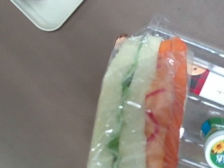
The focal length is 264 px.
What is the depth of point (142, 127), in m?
0.126
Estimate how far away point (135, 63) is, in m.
0.157
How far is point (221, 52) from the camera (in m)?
0.487
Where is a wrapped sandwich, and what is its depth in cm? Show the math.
Pixel: (134, 149)
Endpoints: (91, 139), (176, 159)
Span in pixels = sqrt((176 - 91)^2 + (159 - 139)^2) = 87 px
Physical span ≈ 4.2 cm
Depth = focal length * physical span / span in pixels = 264 * 4.2 / 87 = 12.7 cm
